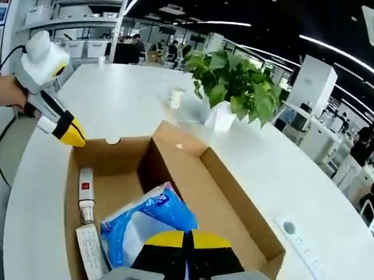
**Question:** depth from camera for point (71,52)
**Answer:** Approx. 60.1 in

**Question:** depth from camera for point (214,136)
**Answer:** Approx. 23.2 in

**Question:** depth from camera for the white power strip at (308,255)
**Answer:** Approx. 9.5 in

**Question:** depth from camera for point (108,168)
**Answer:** Approx. 11.8 in

